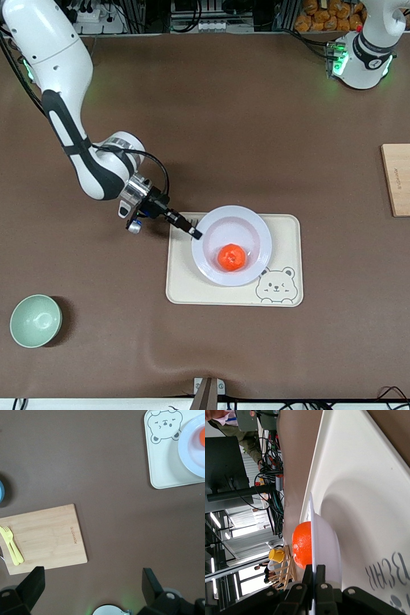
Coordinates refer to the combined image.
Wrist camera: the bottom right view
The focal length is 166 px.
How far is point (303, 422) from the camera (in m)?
0.31
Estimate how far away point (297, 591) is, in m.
0.11
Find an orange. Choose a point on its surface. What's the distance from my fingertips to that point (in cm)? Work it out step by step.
Where the fingertips would meet: pixel (315, 573), depth ≈ 16.4 cm
Orange: pixel (302, 544), depth ≈ 21.2 cm
Forward = object depth - fingertip depth = 21.2 - 16.4 = 4.8 cm
Right of the fingertips ≈ -2.0 cm
Down from the fingertips ≈ -2.0 cm
Distance = sqrt(forward^2 + right^2 + down^2) = sqrt(4.8^2 + (-2.0)^2 + (-2.0)^2) = 5.6 cm
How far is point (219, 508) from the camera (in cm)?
95.4
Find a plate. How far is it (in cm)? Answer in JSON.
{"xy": [328, 538], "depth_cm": 18.1}
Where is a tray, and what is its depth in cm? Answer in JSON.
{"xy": [377, 516], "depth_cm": 17.1}
